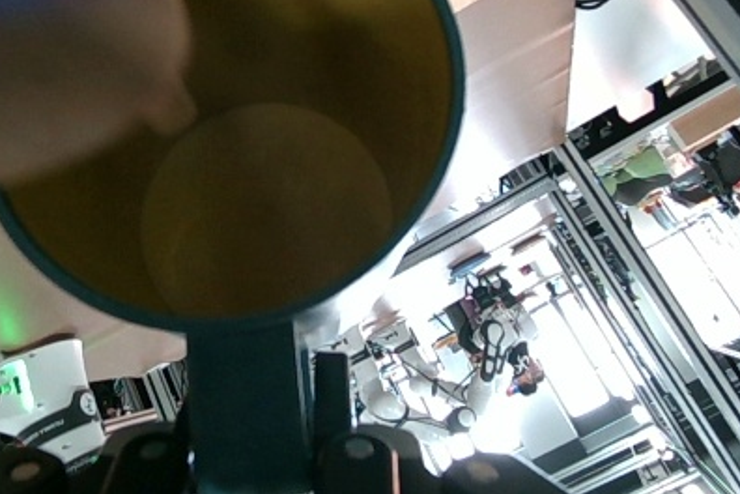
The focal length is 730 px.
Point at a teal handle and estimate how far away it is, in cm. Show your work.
Position in the image: (247, 373)
Edges: (190, 418), (307, 408)
Size in pixels = √((307 - 190)² + (418 - 408)²) = 117 px
Actual size ≈ 1.9 cm
Depth = focal length × actual size / size in pixels = 730 × 1.9 / 117 = 11.9 cm
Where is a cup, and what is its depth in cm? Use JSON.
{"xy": [223, 232], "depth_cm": 17.1}
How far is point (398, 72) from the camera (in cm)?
14.2
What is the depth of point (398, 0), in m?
0.128
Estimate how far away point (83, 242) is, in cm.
12.7
